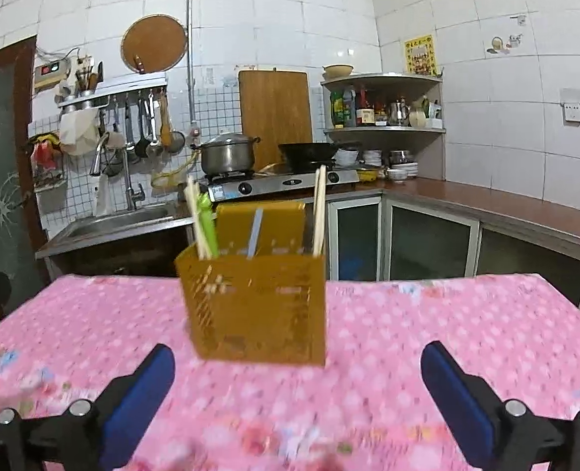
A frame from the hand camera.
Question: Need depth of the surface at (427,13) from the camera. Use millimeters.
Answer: About 1422 mm

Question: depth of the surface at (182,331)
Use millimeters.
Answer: About 386 mm

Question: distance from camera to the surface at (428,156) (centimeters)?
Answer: About 177.2 cm

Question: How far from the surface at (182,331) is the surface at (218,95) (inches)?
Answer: About 59.0 in

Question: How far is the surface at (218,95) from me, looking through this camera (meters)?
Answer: About 1.549 m

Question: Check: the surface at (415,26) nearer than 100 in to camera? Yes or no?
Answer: Yes

